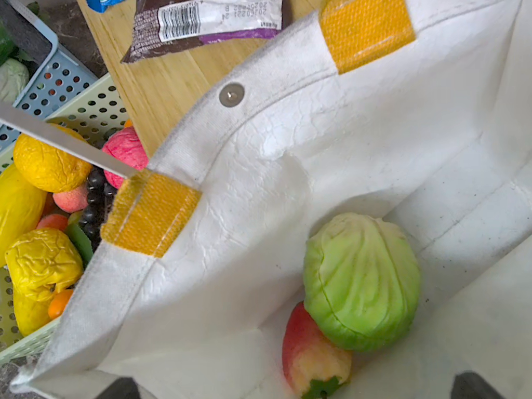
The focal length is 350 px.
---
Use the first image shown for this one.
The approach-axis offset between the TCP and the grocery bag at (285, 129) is 13.6 centimeters.
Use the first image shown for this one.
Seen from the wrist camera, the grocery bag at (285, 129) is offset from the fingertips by 0.4 centimeters to the left.
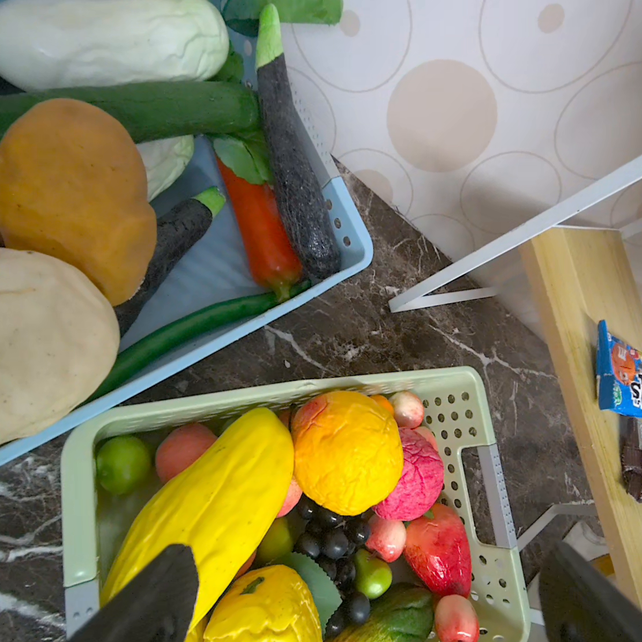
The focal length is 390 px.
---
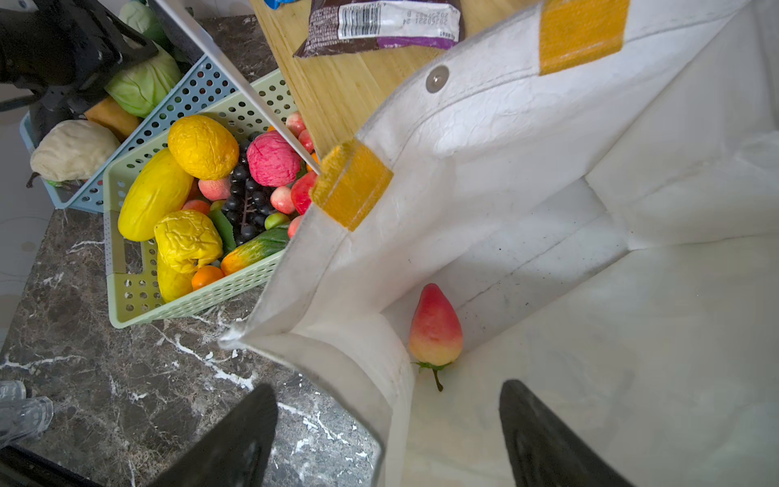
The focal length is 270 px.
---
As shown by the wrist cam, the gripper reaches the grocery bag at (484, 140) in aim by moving up.
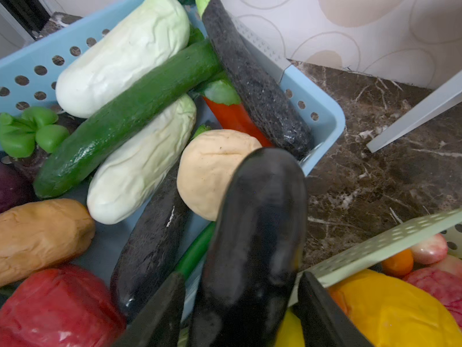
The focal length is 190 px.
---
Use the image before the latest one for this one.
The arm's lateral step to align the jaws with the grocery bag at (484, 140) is 6.7 centimeters to the right.
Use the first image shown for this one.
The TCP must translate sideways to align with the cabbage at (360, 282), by 4.7 centimeters to the right.
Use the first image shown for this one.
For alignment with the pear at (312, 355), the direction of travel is right.
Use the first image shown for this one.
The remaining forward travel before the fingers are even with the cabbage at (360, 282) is 12.7 centimeters.
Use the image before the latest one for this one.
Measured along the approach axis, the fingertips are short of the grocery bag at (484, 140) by 12.8 centimeters.
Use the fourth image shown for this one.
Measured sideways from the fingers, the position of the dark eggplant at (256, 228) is 0.7 centimeters to the right.
